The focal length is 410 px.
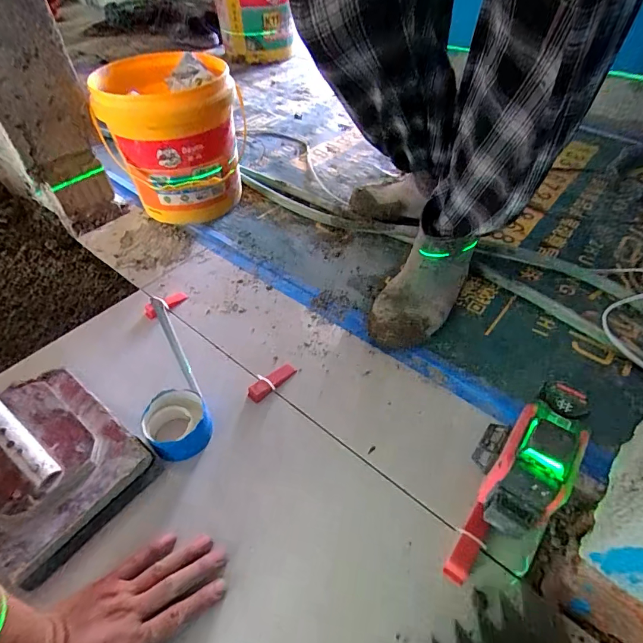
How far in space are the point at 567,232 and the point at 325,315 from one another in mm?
512

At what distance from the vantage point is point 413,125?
0.542m

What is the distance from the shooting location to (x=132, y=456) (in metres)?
0.452

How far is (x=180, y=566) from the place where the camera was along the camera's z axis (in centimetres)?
39.9

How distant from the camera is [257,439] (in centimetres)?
51.3

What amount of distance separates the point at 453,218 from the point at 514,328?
19.9cm

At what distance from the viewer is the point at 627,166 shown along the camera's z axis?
3.179ft

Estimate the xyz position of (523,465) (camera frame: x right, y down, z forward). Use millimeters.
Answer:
(187, 133, 376)

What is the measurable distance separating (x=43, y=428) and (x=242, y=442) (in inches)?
8.72

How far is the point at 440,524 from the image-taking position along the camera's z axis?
0.434 metres

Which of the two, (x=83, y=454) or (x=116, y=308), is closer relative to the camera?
(x=83, y=454)

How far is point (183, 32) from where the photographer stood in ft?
5.087

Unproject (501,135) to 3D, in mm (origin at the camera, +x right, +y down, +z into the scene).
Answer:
(195, -200, 439)

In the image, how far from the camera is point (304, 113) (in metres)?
1.175

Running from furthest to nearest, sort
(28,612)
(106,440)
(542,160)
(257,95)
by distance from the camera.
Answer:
1. (257,95)
2. (106,440)
3. (542,160)
4. (28,612)

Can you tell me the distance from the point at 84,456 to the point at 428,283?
48.6 cm

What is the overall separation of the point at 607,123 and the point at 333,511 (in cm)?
119.2

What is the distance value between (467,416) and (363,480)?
0.519 feet

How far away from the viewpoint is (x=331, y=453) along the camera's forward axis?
49.7 cm

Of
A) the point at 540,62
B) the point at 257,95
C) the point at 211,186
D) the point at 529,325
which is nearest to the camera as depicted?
the point at 540,62

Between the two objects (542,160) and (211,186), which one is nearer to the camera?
(542,160)

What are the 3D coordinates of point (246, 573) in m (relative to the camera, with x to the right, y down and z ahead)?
(-0.075, 0.253, 0.409)
